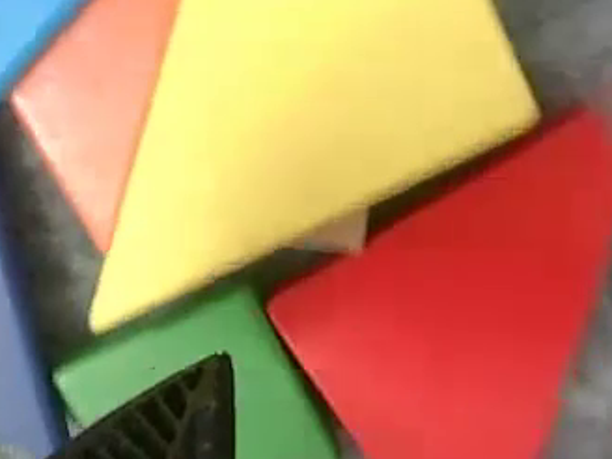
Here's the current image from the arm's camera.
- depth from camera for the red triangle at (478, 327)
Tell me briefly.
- 5.4 inches, roughly.
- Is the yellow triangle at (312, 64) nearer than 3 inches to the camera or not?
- No
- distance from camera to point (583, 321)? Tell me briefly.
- 5.4 inches, roughly.
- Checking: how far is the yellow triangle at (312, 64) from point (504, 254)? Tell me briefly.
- Around 1.7 inches, point to point.
